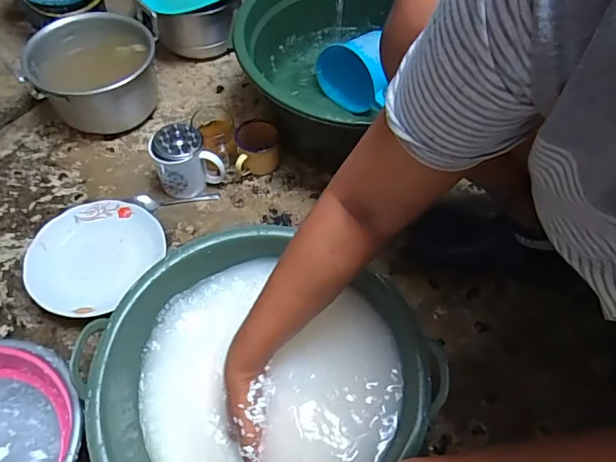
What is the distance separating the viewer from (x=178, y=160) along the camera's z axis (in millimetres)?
717

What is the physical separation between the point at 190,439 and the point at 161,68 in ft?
2.42

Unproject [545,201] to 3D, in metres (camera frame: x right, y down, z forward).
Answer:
(0.175, -0.022, 0.341)

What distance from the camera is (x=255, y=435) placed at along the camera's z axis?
489mm

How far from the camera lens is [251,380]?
1.645ft

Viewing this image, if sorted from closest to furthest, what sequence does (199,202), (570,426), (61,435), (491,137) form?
(491,137) → (61,435) → (570,426) → (199,202)

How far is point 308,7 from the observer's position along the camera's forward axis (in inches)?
34.26

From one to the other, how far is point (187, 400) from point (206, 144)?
402 millimetres

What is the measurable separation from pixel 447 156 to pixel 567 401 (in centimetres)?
47.4

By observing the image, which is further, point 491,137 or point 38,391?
point 38,391

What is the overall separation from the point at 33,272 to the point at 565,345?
75.2 centimetres

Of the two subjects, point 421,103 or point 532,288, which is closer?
point 421,103

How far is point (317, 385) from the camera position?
0.53 meters

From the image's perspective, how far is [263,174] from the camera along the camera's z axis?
2.668 ft

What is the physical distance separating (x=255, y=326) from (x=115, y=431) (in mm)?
212

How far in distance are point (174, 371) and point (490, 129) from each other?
1.489 ft

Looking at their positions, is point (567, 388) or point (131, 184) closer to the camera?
point (567, 388)

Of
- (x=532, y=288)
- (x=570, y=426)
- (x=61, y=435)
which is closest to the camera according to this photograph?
(x=61, y=435)

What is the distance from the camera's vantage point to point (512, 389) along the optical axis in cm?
63.1

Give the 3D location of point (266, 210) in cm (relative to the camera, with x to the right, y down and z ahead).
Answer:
(-7.0, -3.4, 78.2)

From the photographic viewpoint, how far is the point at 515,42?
23.4 cm

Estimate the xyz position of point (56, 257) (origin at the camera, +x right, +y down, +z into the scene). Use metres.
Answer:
(-0.370, 0.039, 0.680)

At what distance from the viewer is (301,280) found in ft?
1.49
